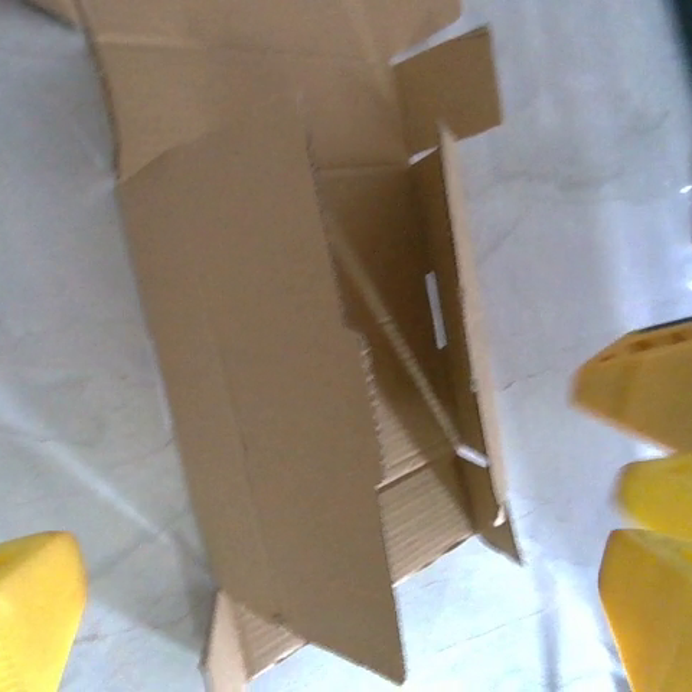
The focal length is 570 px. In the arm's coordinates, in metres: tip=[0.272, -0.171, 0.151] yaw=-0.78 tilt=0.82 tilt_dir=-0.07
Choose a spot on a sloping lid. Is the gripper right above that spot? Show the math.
Sloping lid: at (260, 359)
Where the gripper would land: (99, 464)
Offset right in the picture: about 0.019 m
Offset up in the picture: about 0.035 m
Picture right, in the arm's axes = (cos(yaw), sin(yaw)) = (cos(-0.78), sin(-0.78)) = (0.711, -0.703)
Picture up, in the arm's axes = (-sin(yaw), cos(yaw)) = (0.703, 0.711)
Move = offset right * picture right + offset up * picture up = 0.019 * (0.711, -0.703) + 0.035 * (0.703, 0.711) = (0.038, 0.012) m
New position = tip + move = (0.272, -0.171) + (0.038, 0.012) = (0.310, -0.159) m
Length of the move = sqrt(0.038^2 + 0.012^2) = 0.040 m
Lined up (within 0.02 m)? 0.040 >= 0.02, so no
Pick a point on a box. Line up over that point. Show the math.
Box: at (304, 267)
Where the gripper would land: (99, 464)
Offset right in the picture: about 0.015 m
Offset up in the picture: about 0.054 m
Picture right, in the arm's axes = (cos(yaw), sin(yaw)) = (cos(-0.78), sin(-0.78)) = (0.711, -0.703)
Picture up, in the arm's axes = (-sin(yaw), cos(yaw)) = (0.703, 0.711)
Move = offset right * picture right + offset up * picture up = 0.015 * (0.711, -0.703) + 0.054 * (0.703, 0.711) = (0.049, 0.028) m
New position = tip + move = (0.272, -0.171) + (0.049, 0.028) = (0.321, -0.143) m
Length of the move = sqrt(0.049^2 + 0.028^2) = 0.056 m
Lined up to begin with (within 0.02 m)? 0.056 >= 0.02, so no
